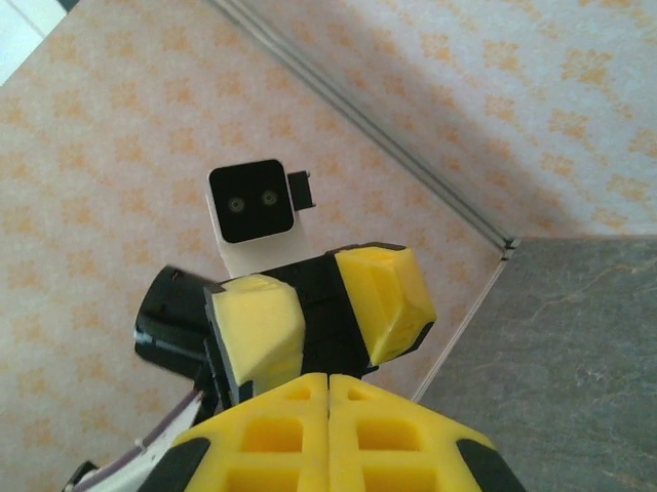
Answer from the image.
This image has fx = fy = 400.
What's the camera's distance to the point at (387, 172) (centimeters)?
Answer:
It's about 84.5 centimeters away.
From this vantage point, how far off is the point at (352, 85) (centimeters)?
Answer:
Its depth is about 76.0 centimeters.
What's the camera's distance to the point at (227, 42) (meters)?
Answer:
Its depth is about 0.762 meters.
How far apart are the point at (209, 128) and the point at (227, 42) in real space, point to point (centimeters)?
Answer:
Just about 16.9 centimeters.
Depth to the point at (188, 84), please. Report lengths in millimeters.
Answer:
Close to 749 millimeters.
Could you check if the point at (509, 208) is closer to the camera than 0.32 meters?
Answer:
no
